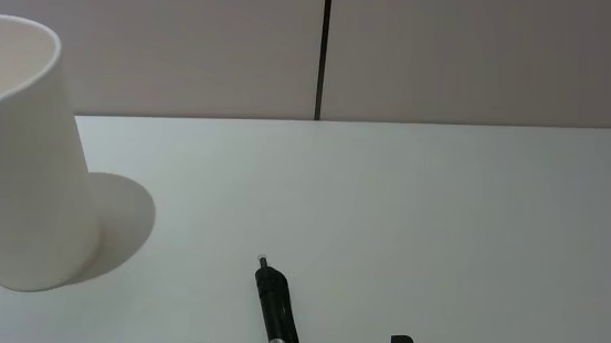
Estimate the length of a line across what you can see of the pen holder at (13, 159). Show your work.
Physical span: about 13.3 cm
Edge pixels: (19, 18), (19, 289)
Span in the image = 289 - 18 = 271 px
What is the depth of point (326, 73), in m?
0.317
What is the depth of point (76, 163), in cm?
20.4
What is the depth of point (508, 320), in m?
0.228
